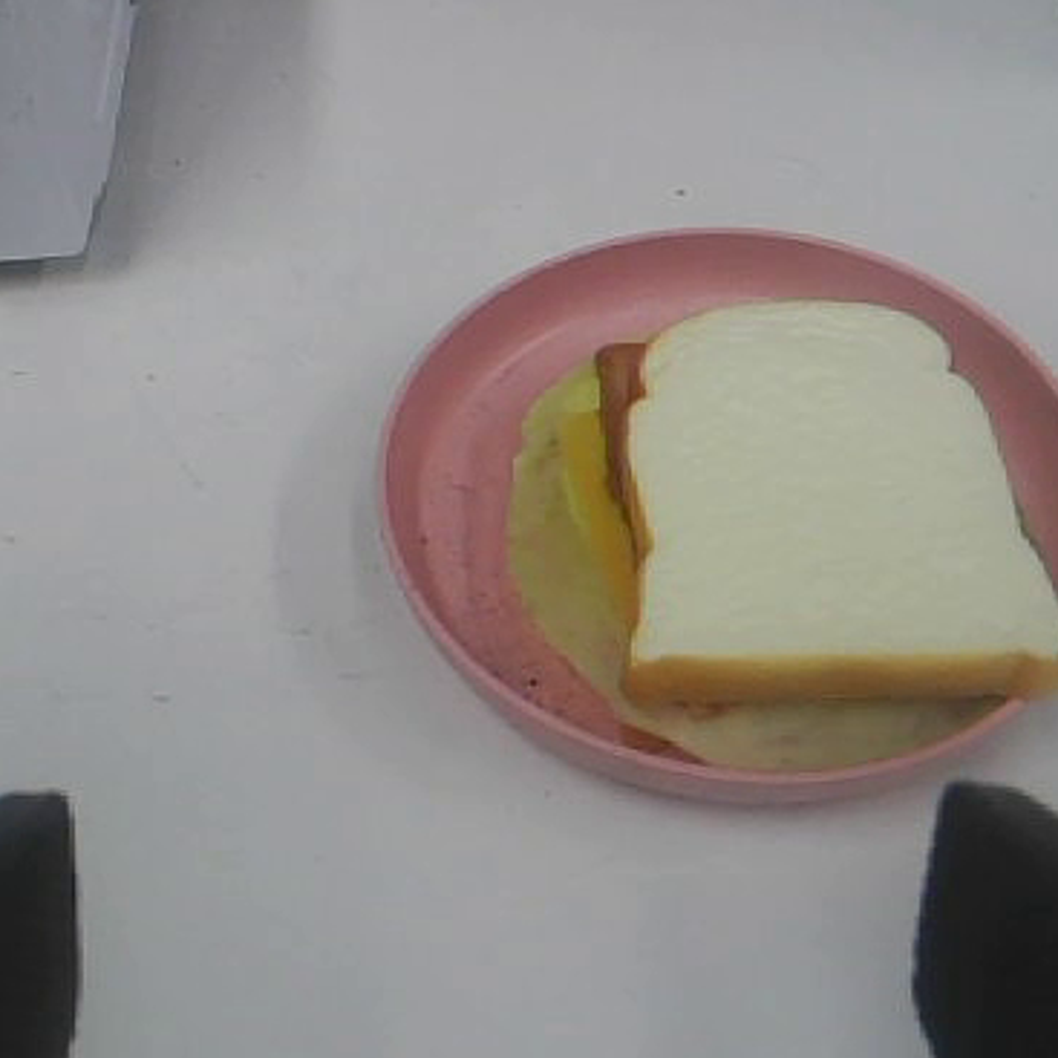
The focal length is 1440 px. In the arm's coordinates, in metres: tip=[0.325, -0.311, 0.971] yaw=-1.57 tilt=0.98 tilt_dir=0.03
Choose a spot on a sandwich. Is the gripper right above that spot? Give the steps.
Sandwich: at (820, 503)
Where the gripper would land: below the image
Offset right in the image ≈ 0.082 m
Offset up in the image ≈ 0.183 m
Image right, in the arm's axes = (cos(yaw), sin(yaw)) = (cos(-1.57), sin(-1.57)) = (0.001, -1.000)
Image up, in the arm's axes = (-sin(yaw), cos(yaw)) = (1.000, 0.001)
Move = offset right · image right + offset up · image up = 0.082 · (0.001, -1.000) + 0.183 · (1.000, 0.001) = (0.183, -0.082) m
Target = tip + move = (0.325, -0.311) + (0.183, -0.082) = (0.508, -0.393) m
Length of the move = √(0.183² + (-0.082)²) = 0.201 m
Lined up (within 0.02 m)? 0.201 ≥ 0.02, so no
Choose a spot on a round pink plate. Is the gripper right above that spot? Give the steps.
Round pink plate: at (442, 428)
Where the gripper would land: below the image
Offset right in the image ≈ -0.022 m
Offset up in the image ≈ 0.247 m
Image right, in the arm's axes = (cos(yaw), sin(yaw)) = (cos(-1.57), sin(-1.57)) = (0.001, -1.000)
Image up, in the arm's axes = (-sin(yaw), cos(yaw)) = (1.000, 0.001)
Move = offset right · image right + offset up · image up = -0.022 · (0.001, -1.000) + 0.247 · (1.000, 0.001) = (0.247, 0.022) m
Target = tip + move = (0.325, -0.311) + (0.247, 0.022) = (0.572, -0.289) m
Length of the move = √(0.247² + 0.022²) = 0.248 m
Lined up (within 0.02 m)? 0.248 ≥ 0.02, so no
